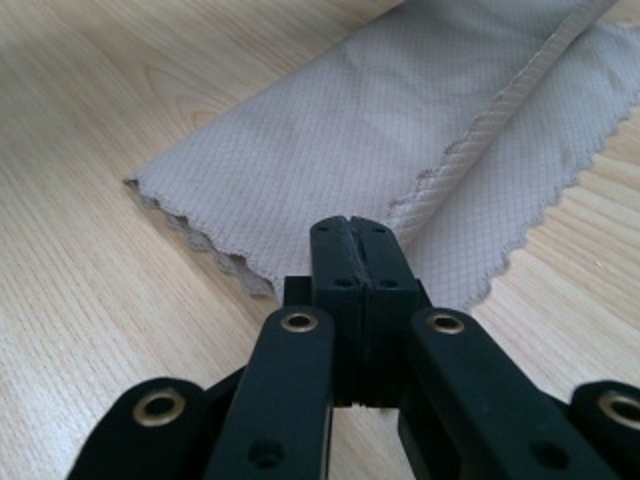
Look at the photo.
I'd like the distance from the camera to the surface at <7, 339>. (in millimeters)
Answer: about 133 millimeters
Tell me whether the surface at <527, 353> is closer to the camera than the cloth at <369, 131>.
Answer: yes
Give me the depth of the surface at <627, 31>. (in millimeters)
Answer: about 237 millimeters
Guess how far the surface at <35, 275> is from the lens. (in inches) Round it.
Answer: about 6 inches
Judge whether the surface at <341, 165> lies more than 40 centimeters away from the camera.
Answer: no
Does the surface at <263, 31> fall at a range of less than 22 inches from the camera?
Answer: yes
